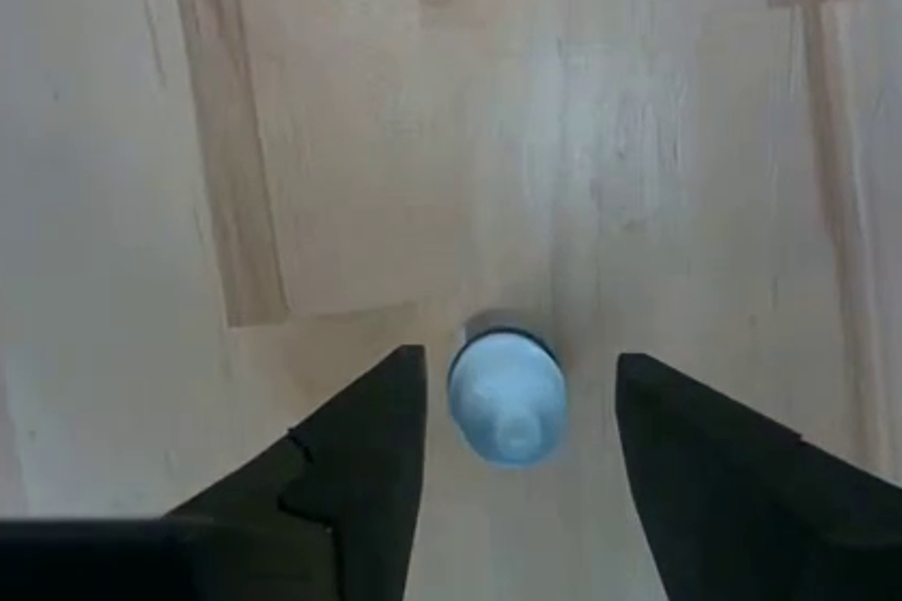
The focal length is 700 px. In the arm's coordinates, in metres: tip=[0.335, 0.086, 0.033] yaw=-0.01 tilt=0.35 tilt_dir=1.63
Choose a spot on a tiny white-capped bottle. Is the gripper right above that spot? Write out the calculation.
Tiny white-capped bottle: at (506, 397)
Going straight down, the gripper lands at: (525, 378)
Offset right in the picture ≈ -0.003 m
Offset up in the picture ≈ -0.002 m
Picture right, in the arm's axes = (cos(yaw), sin(yaw)) = (cos(-0.01), sin(-0.01)) = (1.000, -0.010)
Picture up, in the arm's axes = (-sin(yaw), cos(yaw)) = (0.010, 1.000)
Move = offset right * picture right + offset up * picture up = -0.003 * (1.000, -0.010) + (-0.002) * (0.010, 1.000) = (-0.003, -0.002) m
Target = tip + move = (0.335, 0.086) + (-0.003, -0.002) = (0.332, 0.084) m
Distance to move = sqrt((-0.003)^2 + (-0.002)^2) = 0.004 m
Lined up (within 0.02 m)? 0.004 < 0.02, so yes
